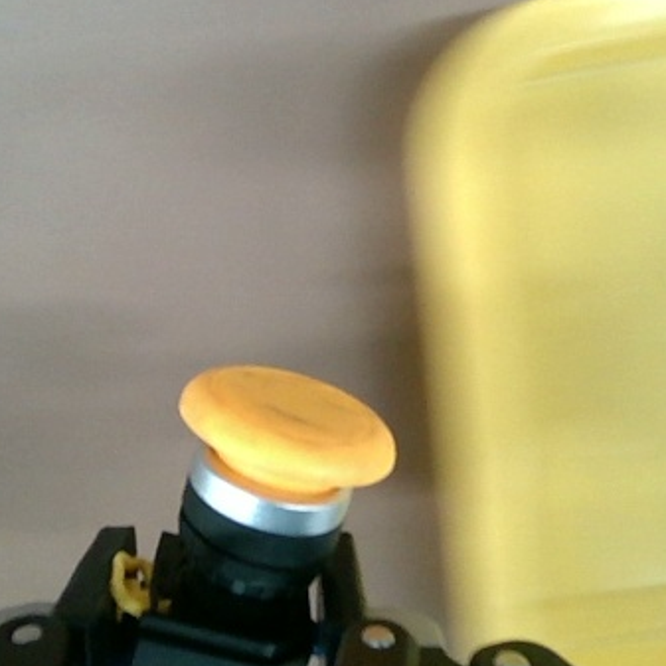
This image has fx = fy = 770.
### After exchanging the two side halves of this picture, would the right half contain the part of the yellow tray at (659, 165)?
no

### In the picture, is moving to the yellow tray at (659, 165) from the centre a move away from or towards the left edge?
away from

